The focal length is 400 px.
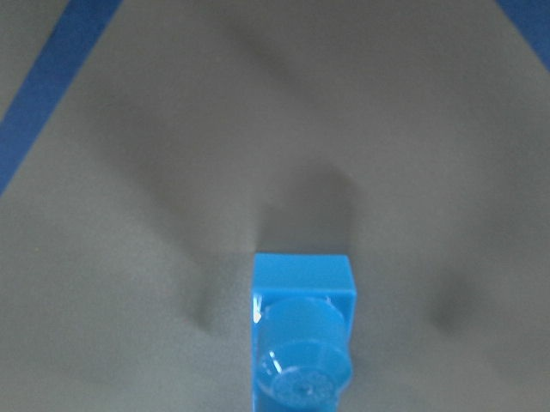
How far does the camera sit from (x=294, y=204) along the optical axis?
13.1cm

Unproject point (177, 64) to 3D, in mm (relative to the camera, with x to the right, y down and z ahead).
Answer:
(-27, -40, 110)

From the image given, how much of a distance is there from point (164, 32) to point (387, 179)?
3.05 inches

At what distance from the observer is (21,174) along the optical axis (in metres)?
0.127

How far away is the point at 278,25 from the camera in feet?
0.343

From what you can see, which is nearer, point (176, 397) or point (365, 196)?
point (365, 196)

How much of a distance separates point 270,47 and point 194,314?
102mm

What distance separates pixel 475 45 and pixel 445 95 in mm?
14

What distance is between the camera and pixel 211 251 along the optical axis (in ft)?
0.462

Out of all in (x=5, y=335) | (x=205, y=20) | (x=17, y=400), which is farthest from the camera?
(x=17, y=400)

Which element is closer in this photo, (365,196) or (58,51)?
(58,51)

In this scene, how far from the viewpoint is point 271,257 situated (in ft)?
0.452

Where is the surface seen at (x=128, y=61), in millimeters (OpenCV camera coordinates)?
(-40, -40, 110)

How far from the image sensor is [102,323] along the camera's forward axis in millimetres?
159

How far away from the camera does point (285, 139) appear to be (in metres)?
0.120

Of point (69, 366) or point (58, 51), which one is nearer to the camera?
point (58, 51)

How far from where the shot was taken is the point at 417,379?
6.77 inches

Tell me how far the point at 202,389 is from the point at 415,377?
3.67 inches

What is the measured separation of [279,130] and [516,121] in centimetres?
6.9

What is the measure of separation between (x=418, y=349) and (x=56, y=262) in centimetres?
14.4

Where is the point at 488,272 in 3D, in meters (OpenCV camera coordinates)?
(0.076, 0.023, 0.143)

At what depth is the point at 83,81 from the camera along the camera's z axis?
113mm

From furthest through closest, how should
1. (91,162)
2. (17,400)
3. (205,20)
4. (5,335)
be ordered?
1. (17,400)
2. (5,335)
3. (91,162)
4. (205,20)
